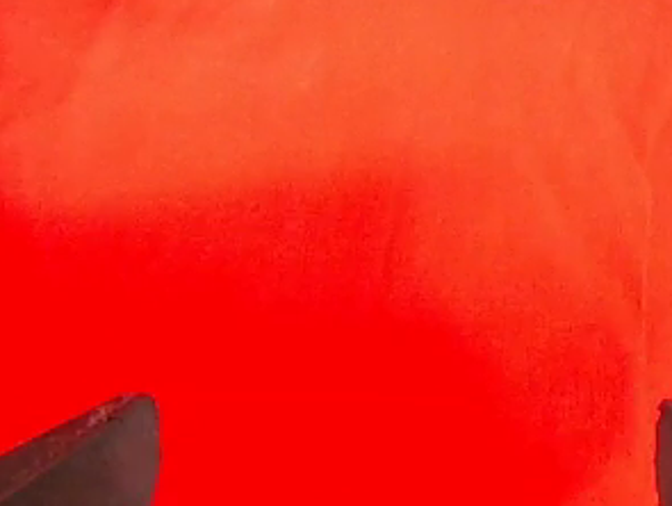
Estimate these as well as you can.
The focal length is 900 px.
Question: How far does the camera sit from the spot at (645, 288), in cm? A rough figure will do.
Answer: 26

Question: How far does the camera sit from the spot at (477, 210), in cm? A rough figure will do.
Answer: 25

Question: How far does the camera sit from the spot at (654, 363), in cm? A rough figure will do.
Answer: 26

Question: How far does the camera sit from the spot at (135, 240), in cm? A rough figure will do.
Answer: 24

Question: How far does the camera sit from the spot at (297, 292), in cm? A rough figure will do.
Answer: 24

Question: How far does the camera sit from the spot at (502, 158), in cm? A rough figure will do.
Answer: 25

